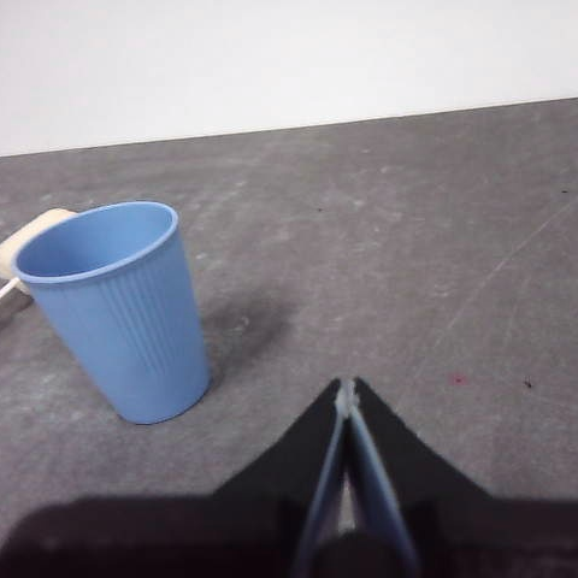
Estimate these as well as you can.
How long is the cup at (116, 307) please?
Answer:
12.4 centimetres.
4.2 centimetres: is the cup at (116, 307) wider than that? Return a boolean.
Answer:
True
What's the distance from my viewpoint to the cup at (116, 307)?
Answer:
26.0 centimetres.
